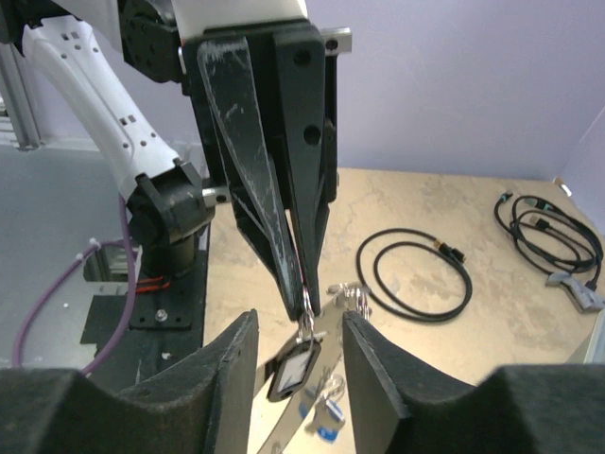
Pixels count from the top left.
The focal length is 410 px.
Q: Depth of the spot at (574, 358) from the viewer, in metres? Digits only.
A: 0.463
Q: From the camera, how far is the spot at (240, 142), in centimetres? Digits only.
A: 18.0
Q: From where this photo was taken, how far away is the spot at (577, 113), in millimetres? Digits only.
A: 797
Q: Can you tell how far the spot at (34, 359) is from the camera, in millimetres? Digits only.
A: 419
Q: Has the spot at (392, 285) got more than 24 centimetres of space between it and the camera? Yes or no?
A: Yes.
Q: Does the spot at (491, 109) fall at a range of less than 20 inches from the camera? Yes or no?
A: No.
